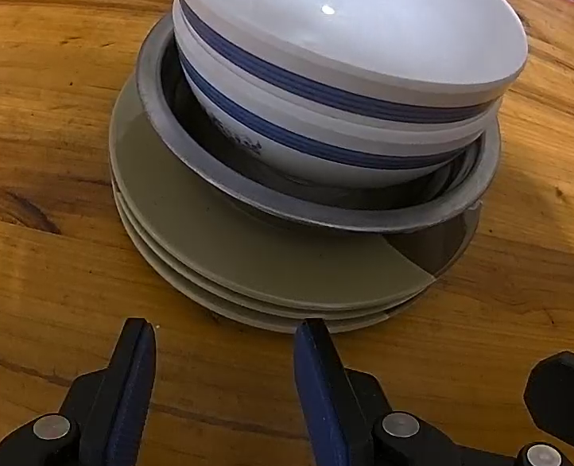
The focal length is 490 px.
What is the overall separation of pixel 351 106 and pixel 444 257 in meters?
0.078

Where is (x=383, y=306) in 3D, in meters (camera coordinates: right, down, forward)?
(0.032, 0.024, 0.159)

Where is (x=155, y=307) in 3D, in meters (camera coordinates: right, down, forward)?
(-0.047, 0.027, 0.170)

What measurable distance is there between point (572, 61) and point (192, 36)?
1.250 feet

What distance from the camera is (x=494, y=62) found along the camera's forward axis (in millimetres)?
139

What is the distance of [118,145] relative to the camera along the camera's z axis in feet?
0.545

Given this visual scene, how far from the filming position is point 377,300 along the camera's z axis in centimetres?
15.3

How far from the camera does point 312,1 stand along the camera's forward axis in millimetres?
171

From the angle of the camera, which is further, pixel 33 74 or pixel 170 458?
pixel 33 74

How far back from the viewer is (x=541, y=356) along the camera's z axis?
189mm

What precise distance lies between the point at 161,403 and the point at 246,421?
0.029 metres

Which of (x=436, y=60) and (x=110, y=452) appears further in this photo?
(x=436, y=60)

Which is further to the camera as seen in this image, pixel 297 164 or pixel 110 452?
pixel 297 164

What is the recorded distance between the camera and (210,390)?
158 mm

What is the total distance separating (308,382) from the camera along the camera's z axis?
0.345ft

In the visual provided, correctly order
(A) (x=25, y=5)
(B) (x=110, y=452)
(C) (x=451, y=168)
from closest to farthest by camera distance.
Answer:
(B) (x=110, y=452)
(C) (x=451, y=168)
(A) (x=25, y=5)

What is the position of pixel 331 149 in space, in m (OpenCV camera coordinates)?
(0.012, -0.021, 0.123)

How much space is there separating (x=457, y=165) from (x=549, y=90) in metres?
0.226

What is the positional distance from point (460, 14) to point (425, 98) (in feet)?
0.253

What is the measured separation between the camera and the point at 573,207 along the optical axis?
24.7 centimetres

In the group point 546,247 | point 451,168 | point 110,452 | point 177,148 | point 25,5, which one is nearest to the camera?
point 110,452

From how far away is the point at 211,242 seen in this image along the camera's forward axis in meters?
0.151
